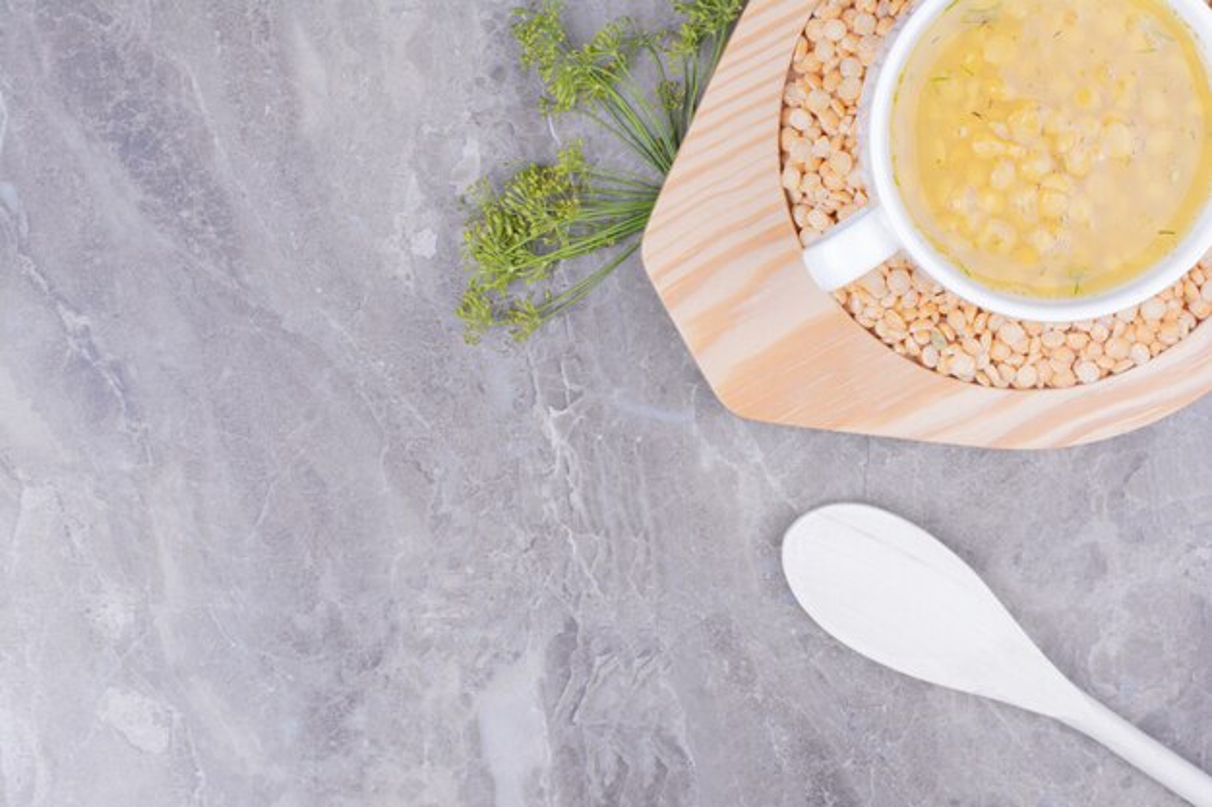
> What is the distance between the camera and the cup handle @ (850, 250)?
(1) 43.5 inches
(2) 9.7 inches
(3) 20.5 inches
(3)
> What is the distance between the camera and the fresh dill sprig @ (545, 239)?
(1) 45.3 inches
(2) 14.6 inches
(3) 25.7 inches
(3)
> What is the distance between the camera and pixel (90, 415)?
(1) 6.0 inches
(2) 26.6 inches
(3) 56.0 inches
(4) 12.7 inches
(2)
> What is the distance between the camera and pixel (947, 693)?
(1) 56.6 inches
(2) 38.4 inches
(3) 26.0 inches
(3)
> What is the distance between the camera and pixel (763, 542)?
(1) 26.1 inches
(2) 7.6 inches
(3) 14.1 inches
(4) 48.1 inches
(1)
